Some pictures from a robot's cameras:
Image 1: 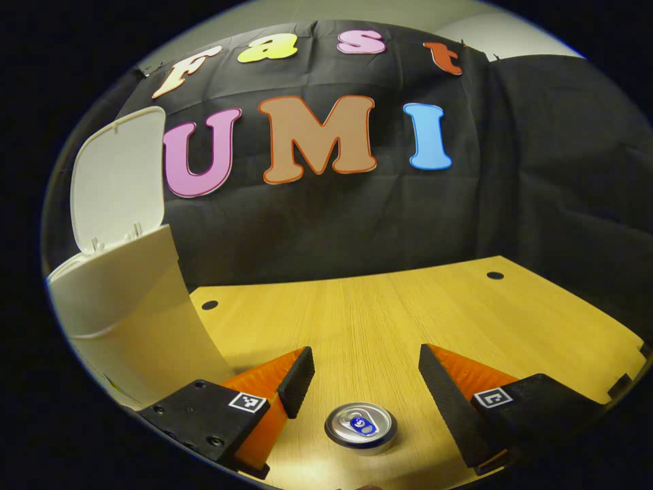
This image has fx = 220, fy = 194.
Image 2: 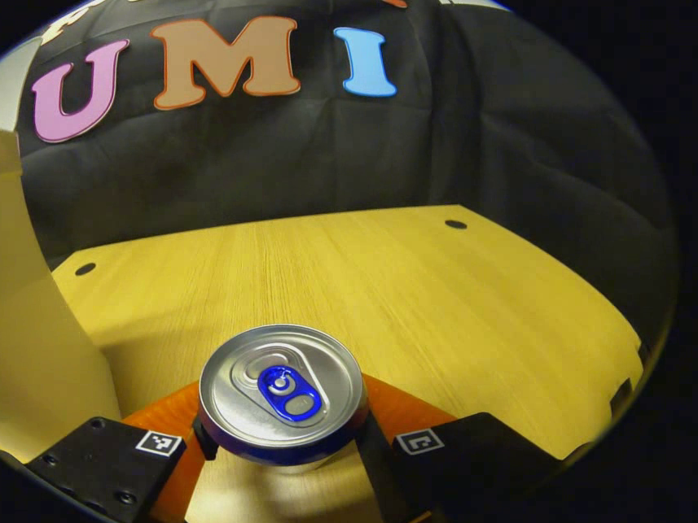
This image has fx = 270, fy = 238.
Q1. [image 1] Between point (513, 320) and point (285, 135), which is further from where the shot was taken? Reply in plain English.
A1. point (285, 135)

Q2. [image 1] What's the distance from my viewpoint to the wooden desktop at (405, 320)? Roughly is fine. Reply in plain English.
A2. It's about 15 inches away.

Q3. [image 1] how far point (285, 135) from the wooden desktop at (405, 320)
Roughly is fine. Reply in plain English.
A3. Approximately 24 inches.

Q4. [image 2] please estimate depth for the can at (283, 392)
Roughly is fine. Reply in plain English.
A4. 3 inches or so.

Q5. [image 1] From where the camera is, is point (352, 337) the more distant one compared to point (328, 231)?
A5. No.

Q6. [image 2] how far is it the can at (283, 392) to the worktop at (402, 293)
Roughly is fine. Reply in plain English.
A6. Straight line: 11 inches.

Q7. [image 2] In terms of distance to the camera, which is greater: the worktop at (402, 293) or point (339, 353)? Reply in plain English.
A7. The worktop at (402, 293), I'd say.

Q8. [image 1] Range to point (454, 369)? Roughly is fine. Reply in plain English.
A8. Maybe 3 inches.

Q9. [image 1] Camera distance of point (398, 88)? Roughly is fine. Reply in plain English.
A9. Estimated at 19 inches.

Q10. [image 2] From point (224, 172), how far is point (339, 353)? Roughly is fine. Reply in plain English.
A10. Around 23 inches.

